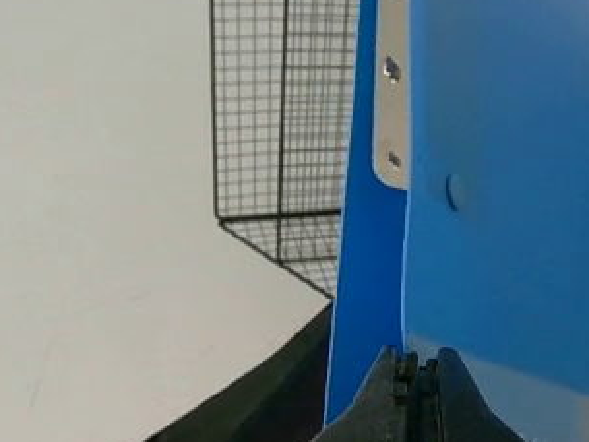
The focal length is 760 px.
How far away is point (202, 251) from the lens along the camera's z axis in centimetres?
81.3

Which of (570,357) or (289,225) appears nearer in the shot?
(570,357)

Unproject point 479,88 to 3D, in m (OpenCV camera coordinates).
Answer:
(0.047, -0.034, 0.190)

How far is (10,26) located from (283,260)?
1.239ft

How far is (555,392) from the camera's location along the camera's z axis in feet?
0.648

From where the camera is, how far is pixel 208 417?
7.58 inches

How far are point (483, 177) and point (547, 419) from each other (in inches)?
2.65

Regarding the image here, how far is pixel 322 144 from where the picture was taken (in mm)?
742

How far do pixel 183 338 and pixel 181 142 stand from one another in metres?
0.201

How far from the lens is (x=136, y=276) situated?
800mm

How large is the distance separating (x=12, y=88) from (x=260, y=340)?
34.8cm

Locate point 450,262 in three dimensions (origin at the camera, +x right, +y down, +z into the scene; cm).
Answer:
(3.4, 0.9, 16.5)

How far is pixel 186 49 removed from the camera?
83.3 centimetres

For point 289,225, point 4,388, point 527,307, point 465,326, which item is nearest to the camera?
point 465,326

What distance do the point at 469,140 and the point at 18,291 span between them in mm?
676

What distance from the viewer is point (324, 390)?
0.208m

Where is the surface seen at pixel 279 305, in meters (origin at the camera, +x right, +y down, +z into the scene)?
(-0.014, 0.089, 0.820)

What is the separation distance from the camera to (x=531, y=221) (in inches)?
7.82

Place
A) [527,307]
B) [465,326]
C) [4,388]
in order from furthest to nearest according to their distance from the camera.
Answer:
[4,388], [527,307], [465,326]

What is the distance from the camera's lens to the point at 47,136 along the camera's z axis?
0.801m

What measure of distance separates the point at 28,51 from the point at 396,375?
0.761 meters

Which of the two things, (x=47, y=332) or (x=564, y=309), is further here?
(x=47, y=332)

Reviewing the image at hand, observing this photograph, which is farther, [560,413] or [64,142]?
[64,142]
